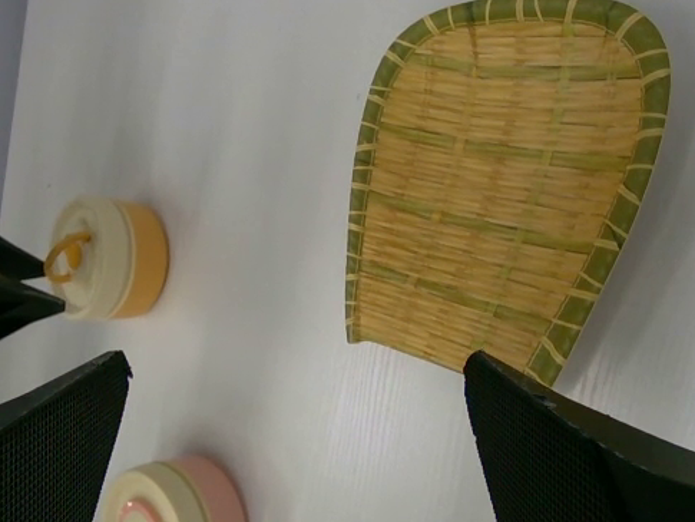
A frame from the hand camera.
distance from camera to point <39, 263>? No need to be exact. 47 cm
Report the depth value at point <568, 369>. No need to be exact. 31 cm
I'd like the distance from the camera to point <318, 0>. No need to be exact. 43 cm
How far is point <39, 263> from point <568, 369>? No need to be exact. 42 cm
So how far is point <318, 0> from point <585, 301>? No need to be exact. 30 cm
